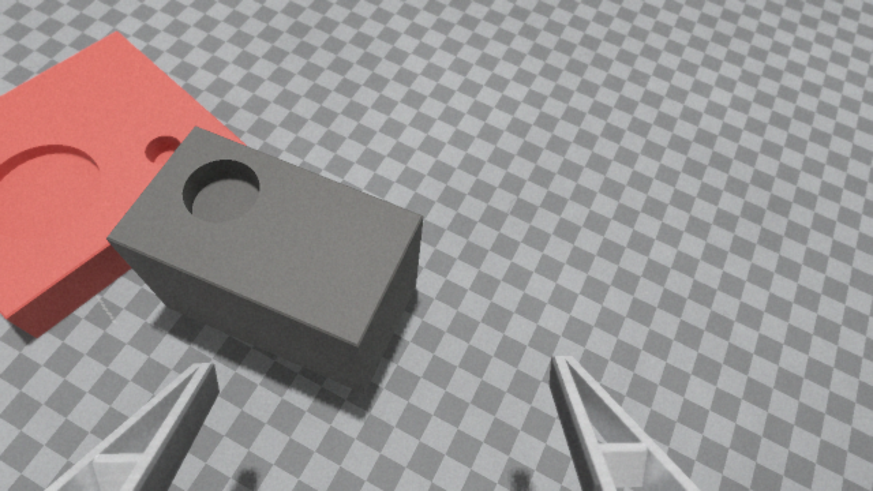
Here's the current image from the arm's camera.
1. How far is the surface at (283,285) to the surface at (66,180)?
around 9.7 cm
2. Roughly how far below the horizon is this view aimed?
around 62 deg
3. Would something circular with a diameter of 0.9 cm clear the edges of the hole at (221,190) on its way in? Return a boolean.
true
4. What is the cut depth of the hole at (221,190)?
around 0.8 cm
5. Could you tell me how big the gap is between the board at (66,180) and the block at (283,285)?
around 0.6 cm
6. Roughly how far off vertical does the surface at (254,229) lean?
around 90 deg
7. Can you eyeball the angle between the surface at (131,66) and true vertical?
around 90 deg
